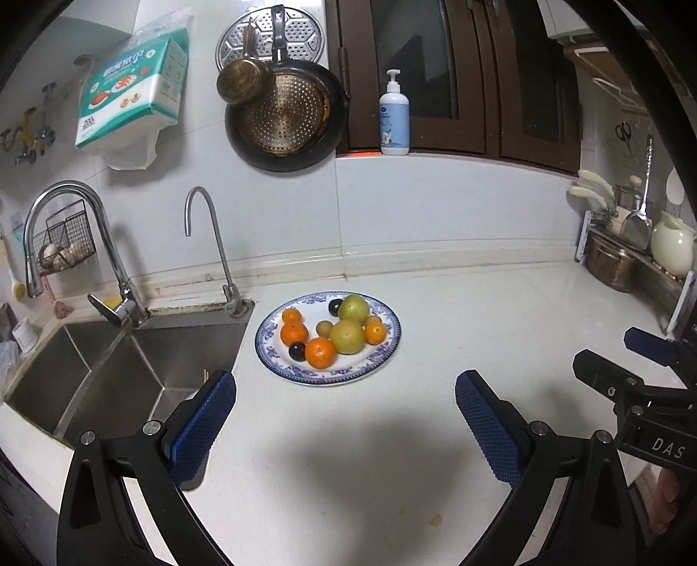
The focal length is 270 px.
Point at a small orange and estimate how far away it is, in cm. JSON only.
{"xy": [320, 352], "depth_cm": 33.3}
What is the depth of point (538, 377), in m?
0.288
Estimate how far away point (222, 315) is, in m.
0.499
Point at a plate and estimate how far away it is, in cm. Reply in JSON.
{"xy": [349, 368], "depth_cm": 33.4}
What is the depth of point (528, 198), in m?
0.515
